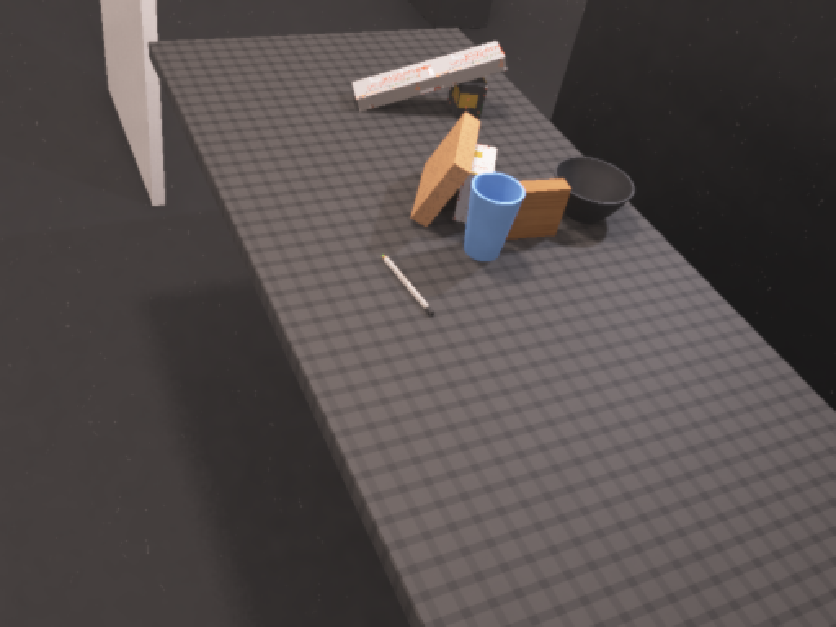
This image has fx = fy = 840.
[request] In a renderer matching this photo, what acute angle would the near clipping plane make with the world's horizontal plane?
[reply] 48°
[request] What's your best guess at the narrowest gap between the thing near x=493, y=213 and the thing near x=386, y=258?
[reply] 107 mm
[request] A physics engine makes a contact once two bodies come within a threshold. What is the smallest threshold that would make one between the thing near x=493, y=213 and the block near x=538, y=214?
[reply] 10 mm
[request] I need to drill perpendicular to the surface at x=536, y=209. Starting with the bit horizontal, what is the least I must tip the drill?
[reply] 0°
